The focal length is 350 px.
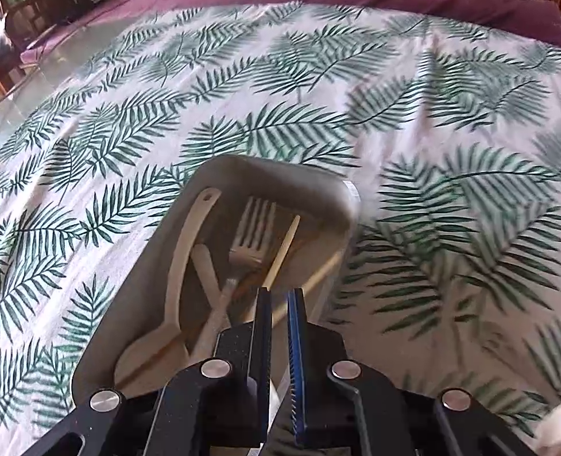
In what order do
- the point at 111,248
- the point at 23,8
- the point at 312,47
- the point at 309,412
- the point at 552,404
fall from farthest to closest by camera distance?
the point at 23,8
the point at 312,47
the point at 111,248
the point at 552,404
the point at 309,412

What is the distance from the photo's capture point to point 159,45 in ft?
1.736

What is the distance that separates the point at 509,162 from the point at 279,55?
0.316 metres

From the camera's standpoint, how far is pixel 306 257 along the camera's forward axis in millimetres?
259

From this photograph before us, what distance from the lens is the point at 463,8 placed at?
685 mm

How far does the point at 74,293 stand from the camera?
27.6 cm

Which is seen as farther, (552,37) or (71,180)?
(552,37)

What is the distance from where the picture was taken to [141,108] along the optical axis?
417 millimetres

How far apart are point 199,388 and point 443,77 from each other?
1.357 feet

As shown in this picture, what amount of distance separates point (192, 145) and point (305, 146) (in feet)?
0.390

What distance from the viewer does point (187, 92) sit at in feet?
1.368

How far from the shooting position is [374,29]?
443 millimetres

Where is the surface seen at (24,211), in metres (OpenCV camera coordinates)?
(-0.307, -0.016, 0.345)

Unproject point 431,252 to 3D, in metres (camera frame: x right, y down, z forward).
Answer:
(0.112, 0.019, 0.246)

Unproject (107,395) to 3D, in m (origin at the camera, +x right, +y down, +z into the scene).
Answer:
(-0.038, 0.038, 0.066)

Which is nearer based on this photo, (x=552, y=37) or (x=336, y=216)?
(x=336, y=216)

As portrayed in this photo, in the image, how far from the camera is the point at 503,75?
34.9 centimetres

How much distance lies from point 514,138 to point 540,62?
20.4 cm

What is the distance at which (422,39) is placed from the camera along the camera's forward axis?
41.1 centimetres

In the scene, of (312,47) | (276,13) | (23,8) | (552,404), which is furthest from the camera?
(23,8)

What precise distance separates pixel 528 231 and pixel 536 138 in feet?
0.409

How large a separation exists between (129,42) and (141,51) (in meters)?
0.084

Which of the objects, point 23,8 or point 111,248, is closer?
point 111,248
